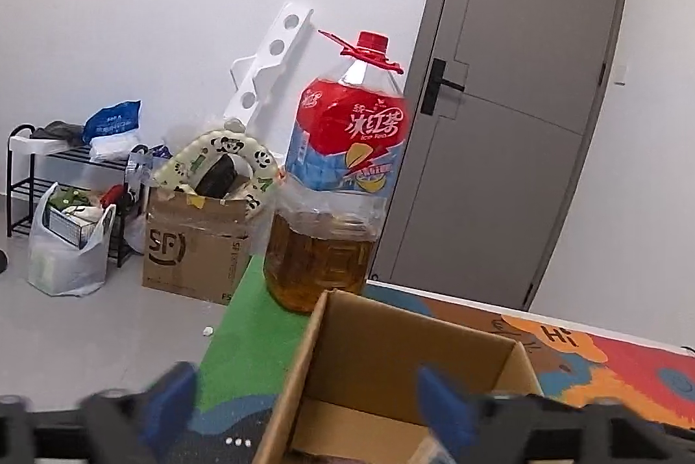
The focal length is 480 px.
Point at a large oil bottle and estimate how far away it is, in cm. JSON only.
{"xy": [352, 116], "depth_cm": 43.5}
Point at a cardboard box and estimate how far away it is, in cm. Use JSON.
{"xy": [196, 254], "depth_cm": 176.6}
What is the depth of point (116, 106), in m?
1.80
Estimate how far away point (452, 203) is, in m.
1.99
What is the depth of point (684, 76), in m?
1.19
